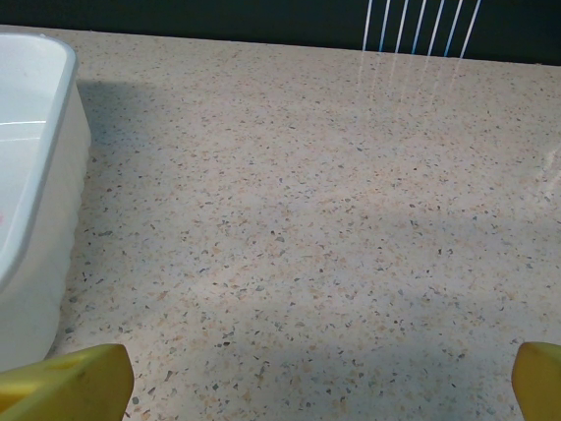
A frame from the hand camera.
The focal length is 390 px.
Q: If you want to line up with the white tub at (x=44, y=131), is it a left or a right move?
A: Confirmed: left.
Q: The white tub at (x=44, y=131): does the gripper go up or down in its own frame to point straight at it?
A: Move the gripper up.
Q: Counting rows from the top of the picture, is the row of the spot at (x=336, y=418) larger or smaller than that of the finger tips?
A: The row number is larger for the spot at (x=336, y=418).
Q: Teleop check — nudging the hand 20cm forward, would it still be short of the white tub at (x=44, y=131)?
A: No.
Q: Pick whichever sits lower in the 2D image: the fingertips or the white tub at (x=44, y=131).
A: The fingertips are lower in the 2D image.
